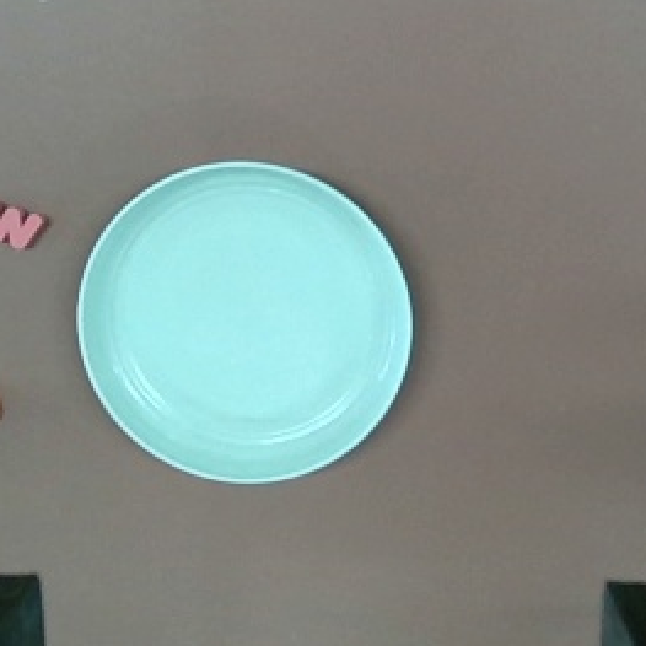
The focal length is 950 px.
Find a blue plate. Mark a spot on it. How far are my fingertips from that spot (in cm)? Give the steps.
Where the fingertips would meet: pixel (331, 602), depth ≈ 16.4 cm
Blue plate: pixel (244, 300), depth ≈ 58.4 cm
Forward = object depth − fingertip depth = 58.4 − 16.4 = 42.0 cm
Right of the fingertips ≈ -8.1 cm
Down from the fingertips ≈ -3.3 cm
Straight-line distance = √(forward² + right² + down²) = √(42.0² + (-8.1)² + (-3.3)²) = 42.9 cm
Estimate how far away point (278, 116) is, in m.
0.566
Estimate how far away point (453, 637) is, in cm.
63.4
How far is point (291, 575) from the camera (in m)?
0.626
